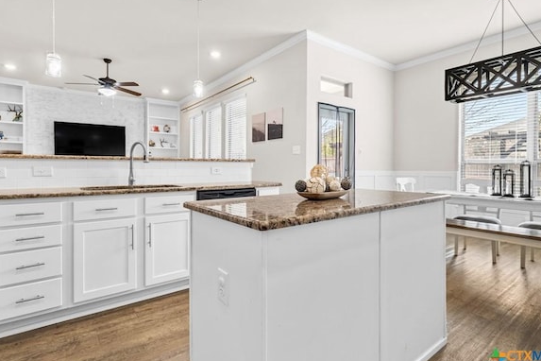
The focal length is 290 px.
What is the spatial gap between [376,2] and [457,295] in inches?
122

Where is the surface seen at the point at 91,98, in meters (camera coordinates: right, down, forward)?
(-4.33, -1.97, 6.96)

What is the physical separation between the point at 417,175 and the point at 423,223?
3963 millimetres

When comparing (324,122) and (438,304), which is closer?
(438,304)

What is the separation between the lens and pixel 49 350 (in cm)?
175

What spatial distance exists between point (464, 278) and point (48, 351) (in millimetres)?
3344

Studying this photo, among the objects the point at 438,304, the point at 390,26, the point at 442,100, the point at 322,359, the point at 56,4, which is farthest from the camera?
the point at 442,100

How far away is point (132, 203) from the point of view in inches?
90.0

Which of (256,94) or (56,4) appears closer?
(56,4)

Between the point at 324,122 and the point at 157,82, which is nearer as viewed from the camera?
the point at 324,122

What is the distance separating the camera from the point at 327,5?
3.34 meters

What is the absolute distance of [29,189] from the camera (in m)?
2.24

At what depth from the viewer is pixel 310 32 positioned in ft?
13.0

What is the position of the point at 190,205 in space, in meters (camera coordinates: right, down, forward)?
(-0.37, 0.12, 1.35)

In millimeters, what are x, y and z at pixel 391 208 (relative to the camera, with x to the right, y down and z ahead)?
(566, 130, 1373)

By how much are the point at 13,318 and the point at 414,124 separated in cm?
565

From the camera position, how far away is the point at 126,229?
89.4 inches

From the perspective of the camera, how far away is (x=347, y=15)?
3564 mm

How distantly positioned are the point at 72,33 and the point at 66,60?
1.22 metres

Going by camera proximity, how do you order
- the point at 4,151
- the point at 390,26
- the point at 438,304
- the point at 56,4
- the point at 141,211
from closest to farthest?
the point at 438,304
the point at 141,211
the point at 56,4
the point at 390,26
the point at 4,151

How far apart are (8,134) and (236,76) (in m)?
4.94

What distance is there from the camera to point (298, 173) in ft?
13.5

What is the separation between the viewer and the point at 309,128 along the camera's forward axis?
402 centimetres
